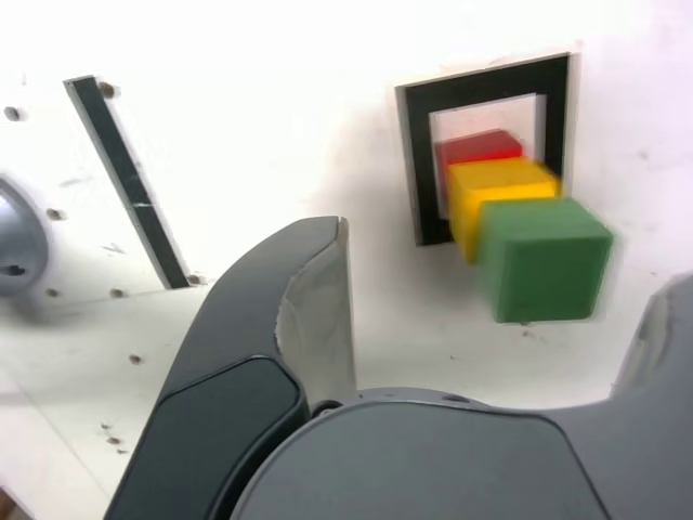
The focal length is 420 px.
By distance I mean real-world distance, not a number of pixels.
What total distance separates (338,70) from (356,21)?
2.7cm

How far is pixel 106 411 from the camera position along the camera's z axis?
38.9cm

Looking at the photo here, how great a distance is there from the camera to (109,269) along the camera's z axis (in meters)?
0.311

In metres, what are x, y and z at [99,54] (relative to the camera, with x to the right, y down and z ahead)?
(-0.139, -0.117, 0.239)

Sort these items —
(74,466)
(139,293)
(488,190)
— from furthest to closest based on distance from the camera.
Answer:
(74,466) → (139,293) → (488,190)

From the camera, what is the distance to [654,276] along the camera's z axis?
0.987ft

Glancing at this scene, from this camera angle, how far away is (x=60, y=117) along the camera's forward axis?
25.7 centimetres

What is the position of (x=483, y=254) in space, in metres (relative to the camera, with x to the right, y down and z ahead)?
(0.063, -0.003, 0.191)

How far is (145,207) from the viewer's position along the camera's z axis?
0.285 m

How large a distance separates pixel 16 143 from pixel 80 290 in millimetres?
113

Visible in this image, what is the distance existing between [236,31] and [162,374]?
277 millimetres

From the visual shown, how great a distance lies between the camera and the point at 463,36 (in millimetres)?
229

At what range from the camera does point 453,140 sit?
0.255m

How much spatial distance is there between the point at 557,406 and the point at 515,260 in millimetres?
273

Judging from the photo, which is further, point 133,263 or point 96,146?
point 133,263

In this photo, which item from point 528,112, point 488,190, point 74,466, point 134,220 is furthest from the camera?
point 74,466

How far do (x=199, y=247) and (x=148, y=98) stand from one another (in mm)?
102

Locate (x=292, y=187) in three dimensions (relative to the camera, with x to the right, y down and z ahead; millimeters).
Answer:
(-33, -47, 276)

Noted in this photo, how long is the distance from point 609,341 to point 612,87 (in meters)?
0.196

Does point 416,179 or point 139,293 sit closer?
point 416,179

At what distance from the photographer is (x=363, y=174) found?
27.0 cm

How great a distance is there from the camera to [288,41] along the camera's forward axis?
233mm
